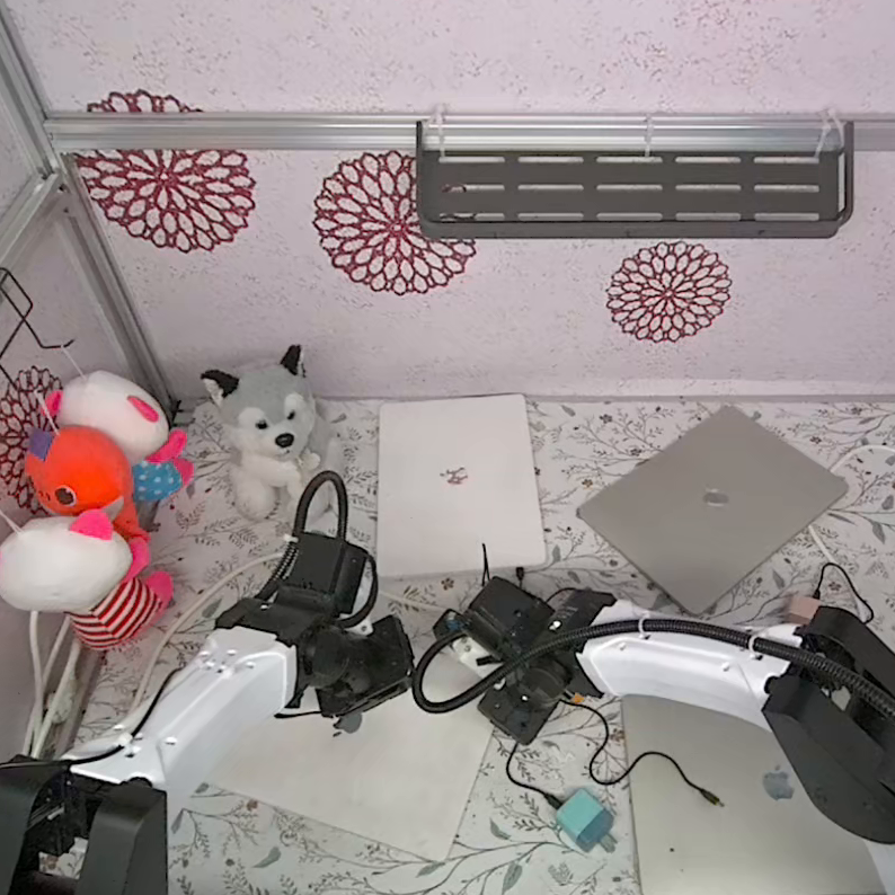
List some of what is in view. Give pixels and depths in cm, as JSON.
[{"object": "white pink plush top", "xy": [113, 402], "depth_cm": 95.2}, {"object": "white pink plush striped", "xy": [86, 567], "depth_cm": 82.1}]
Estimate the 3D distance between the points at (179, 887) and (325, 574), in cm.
37.5
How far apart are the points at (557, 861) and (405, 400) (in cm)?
68.0
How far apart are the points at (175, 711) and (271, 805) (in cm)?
39.3
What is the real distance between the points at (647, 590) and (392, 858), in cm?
42.1
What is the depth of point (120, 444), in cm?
98.5
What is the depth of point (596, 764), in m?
0.888
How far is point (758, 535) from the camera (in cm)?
107.4
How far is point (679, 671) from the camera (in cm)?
60.0
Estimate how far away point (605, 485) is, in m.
1.142
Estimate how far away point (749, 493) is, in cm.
111.8
